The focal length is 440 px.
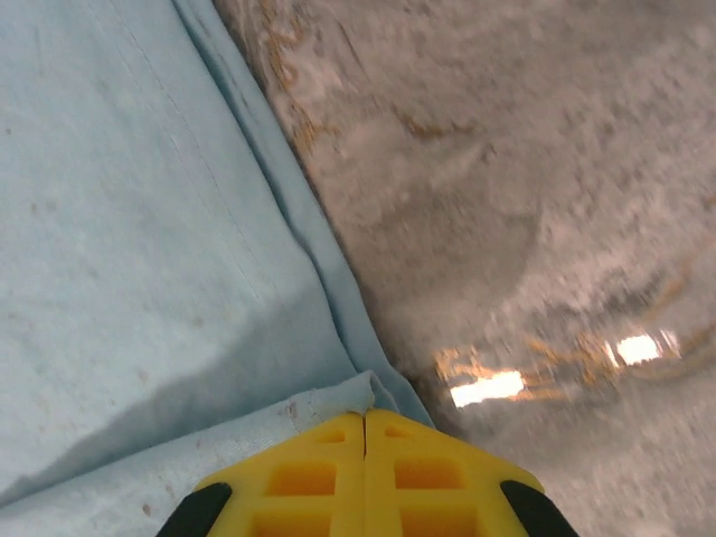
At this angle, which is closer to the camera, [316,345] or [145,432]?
[316,345]

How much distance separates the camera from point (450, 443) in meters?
0.07

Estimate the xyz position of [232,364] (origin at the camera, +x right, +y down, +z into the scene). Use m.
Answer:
(-0.039, 0.029, 0.132)

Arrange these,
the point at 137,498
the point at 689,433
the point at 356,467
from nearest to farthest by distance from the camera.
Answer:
the point at 356,467
the point at 689,433
the point at 137,498

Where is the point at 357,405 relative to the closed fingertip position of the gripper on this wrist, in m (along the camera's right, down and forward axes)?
(-0.002, -0.002, 0.014)

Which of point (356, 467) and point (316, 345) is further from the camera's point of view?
point (316, 345)

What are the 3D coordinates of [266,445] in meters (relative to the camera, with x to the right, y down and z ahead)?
(-0.027, 0.051, 0.124)

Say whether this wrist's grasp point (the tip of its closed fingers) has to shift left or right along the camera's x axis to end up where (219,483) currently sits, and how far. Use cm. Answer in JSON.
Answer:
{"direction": "left", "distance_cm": 2.2}

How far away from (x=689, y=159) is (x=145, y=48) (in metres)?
0.13

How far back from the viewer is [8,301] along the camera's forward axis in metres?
0.14

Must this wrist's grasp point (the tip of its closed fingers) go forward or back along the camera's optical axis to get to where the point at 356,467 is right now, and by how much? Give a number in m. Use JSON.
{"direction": "back", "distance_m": 0.025}

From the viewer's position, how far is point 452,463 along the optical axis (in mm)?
70

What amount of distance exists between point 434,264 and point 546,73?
0.163ft

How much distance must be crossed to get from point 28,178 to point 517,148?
0.13 meters

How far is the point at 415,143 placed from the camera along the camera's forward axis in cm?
10.3

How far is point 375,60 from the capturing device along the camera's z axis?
9.9 centimetres

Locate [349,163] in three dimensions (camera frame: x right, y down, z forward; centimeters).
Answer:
(-0.2, -2.6, 10.7)

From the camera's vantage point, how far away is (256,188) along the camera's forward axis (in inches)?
4.47

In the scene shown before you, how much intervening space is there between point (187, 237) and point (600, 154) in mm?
106

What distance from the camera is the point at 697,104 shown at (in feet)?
0.30

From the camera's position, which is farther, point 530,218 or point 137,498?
point 137,498

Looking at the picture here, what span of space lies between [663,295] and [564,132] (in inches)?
1.84

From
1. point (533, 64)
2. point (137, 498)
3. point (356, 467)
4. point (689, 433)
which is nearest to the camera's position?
point (356, 467)

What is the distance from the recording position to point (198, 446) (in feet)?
0.44

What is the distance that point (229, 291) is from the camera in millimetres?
125

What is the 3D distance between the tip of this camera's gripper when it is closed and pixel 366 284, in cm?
3.9

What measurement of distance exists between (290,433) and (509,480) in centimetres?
7.1
